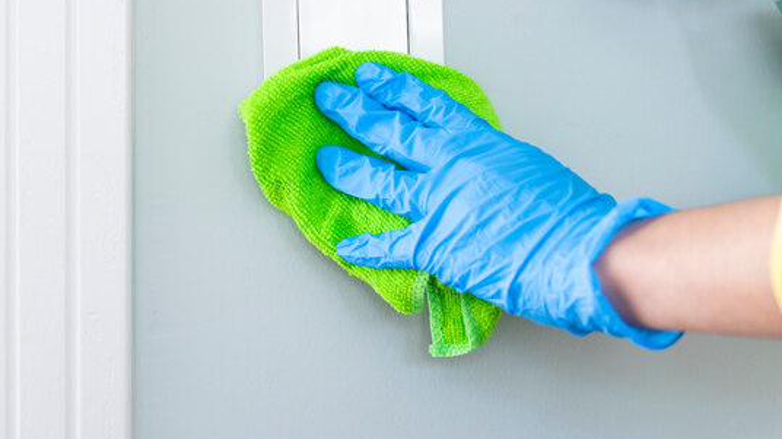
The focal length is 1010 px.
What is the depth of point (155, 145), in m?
0.478
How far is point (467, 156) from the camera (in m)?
0.435
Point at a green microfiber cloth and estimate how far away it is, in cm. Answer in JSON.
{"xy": [340, 212], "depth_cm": 46.1}
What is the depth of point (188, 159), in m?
0.478
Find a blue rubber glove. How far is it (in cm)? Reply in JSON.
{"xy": [474, 206], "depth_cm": 42.3}
